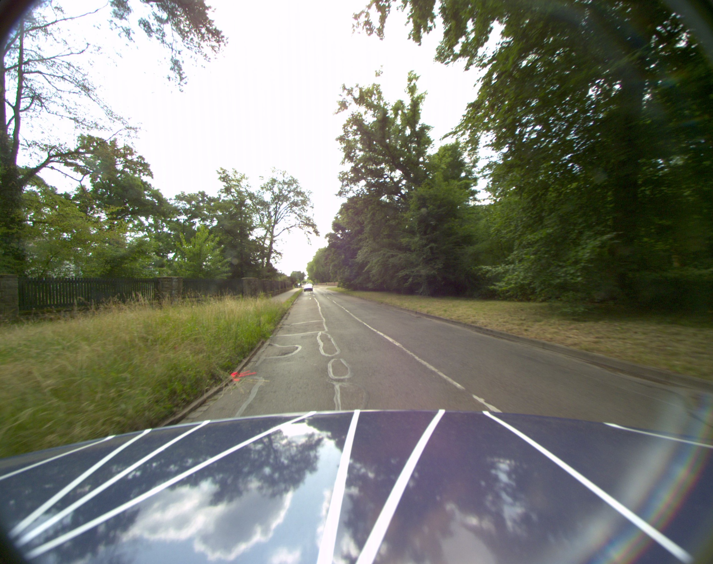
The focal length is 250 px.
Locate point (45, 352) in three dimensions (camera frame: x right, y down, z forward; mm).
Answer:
(-5249, 1142, 4202)

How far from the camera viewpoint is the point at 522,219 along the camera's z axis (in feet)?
33.3

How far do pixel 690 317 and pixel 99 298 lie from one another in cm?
2323

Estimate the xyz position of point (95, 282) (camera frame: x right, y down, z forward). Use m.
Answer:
(-12.38, -0.13, 11.80)

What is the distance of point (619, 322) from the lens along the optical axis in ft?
25.3

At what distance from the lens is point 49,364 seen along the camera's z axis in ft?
11.6

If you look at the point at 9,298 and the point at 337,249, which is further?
the point at 337,249

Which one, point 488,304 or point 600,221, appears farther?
point 488,304

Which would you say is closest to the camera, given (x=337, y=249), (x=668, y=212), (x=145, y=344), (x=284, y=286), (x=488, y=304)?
(x=145, y=344)

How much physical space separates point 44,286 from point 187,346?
36.2 ft

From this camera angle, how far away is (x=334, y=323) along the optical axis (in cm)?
1042

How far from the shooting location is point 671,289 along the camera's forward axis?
34.3ft

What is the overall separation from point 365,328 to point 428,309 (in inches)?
219

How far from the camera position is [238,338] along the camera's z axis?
566 cm

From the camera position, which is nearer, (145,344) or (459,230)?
(145,344)

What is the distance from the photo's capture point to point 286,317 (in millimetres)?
13719

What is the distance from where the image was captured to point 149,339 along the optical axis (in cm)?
499

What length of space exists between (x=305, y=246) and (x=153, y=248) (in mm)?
37731

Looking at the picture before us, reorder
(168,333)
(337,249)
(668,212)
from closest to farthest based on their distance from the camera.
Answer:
(168,333) → (668,212) → (337,249)

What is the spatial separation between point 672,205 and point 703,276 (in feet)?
23.9

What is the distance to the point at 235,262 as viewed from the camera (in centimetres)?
2875

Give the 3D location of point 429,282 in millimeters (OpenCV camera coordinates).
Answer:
(5095, -134, 17758)

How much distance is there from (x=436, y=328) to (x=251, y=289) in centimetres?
1592
